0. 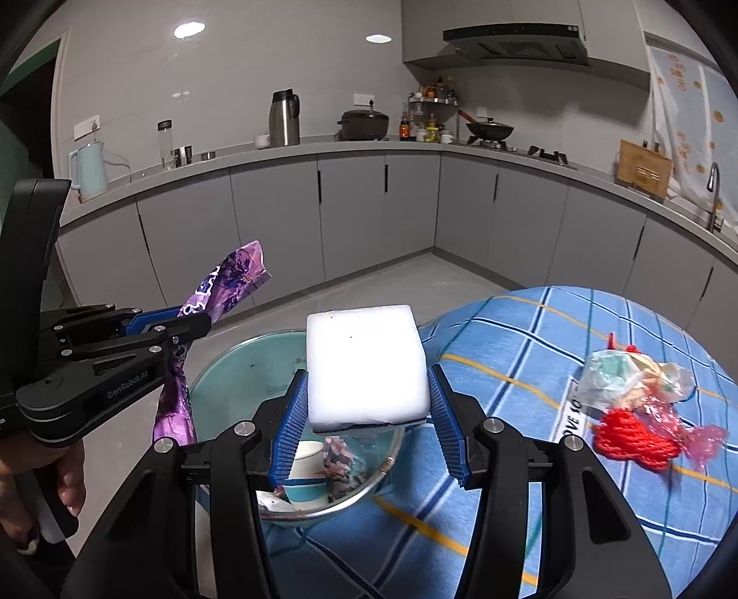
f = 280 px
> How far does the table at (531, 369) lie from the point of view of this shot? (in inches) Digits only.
9.6
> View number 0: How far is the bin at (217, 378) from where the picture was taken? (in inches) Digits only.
11.2
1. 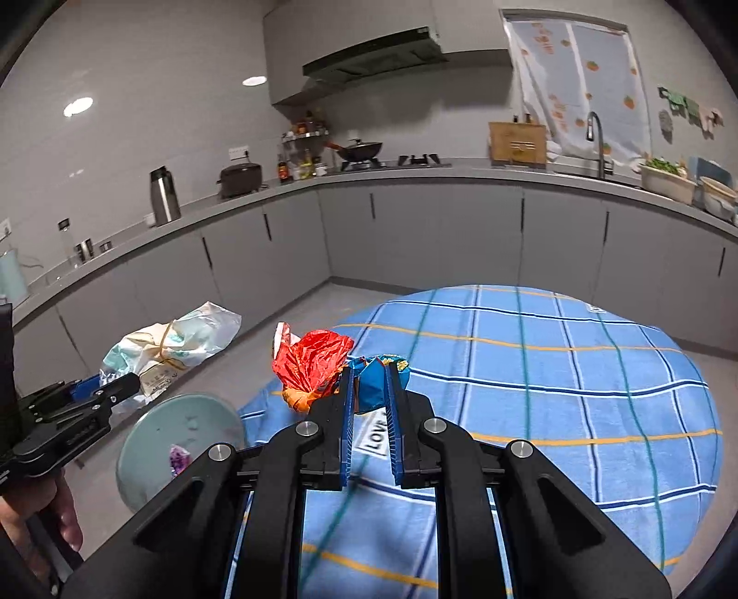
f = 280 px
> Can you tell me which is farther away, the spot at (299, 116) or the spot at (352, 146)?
spot at (299, 116)
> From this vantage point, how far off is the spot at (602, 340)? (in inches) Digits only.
12.3
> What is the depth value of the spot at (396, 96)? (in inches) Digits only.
64.9
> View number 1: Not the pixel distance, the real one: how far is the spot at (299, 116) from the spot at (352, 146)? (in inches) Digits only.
36.0
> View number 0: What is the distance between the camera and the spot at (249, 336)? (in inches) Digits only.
48.3
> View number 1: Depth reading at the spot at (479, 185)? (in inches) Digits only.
46.8
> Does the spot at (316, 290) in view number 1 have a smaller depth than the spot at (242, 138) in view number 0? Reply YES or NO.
NO.
